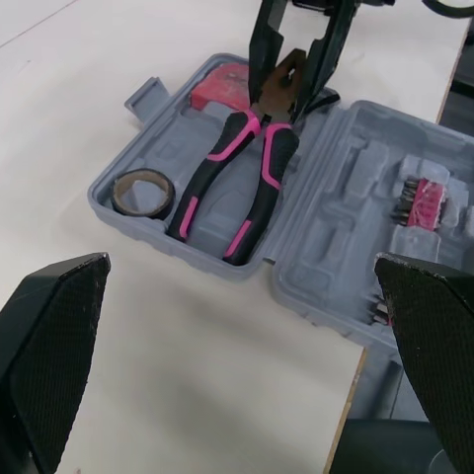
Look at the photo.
how wide the tape roll seen at (124, 182) is (inches)? Just the number.
=> 1.7
what depth is the tape roll seen at (124, 182) at
(Unit: inches) Just the number.
=> 10.5
